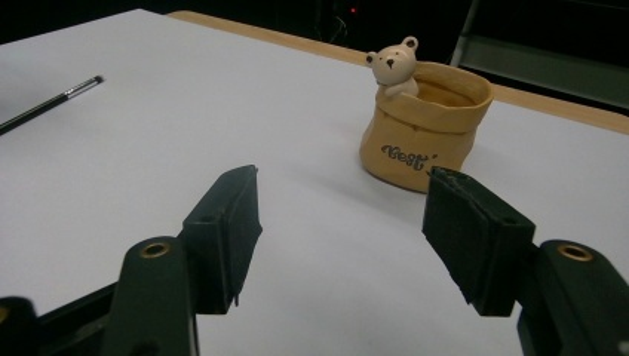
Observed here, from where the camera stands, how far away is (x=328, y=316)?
0.179 m

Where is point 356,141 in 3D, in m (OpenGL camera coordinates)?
(0.040, 0.034, -0.303)

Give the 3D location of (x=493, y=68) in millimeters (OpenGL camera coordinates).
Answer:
(845, 512, -1508)

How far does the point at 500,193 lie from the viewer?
255 mm

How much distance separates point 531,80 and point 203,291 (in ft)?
5.825

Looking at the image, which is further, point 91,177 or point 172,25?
point 172,25

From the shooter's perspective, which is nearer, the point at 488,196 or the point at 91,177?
the point at 488,196

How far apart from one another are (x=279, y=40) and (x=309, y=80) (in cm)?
20.6

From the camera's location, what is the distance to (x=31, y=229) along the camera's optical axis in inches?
8.66

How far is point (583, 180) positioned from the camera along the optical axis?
0.270 m

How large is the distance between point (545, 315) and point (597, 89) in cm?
175.4

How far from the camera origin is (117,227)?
22.3 cm

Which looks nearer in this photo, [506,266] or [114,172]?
[506,266]

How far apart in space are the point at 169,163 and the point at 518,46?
63.91 inches

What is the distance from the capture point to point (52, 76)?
1.288ft

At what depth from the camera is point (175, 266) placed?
63 mm

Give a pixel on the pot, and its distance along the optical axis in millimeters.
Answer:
[425, 135], 216 millimeters

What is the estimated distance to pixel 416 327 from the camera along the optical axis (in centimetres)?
17.5
